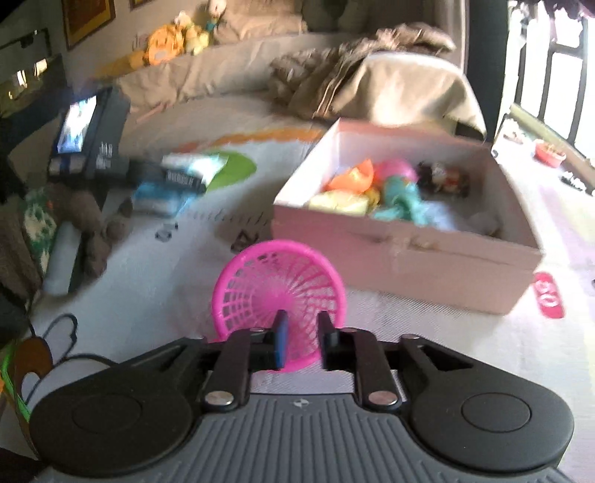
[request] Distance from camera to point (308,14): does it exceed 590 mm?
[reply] Yes
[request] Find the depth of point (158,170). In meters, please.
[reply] 0.234 m
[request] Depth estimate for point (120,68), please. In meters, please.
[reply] 1.184 m
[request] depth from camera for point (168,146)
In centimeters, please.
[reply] 76.9 cm
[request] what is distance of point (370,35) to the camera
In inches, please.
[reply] 24.7 in
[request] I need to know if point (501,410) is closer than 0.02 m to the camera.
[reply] No
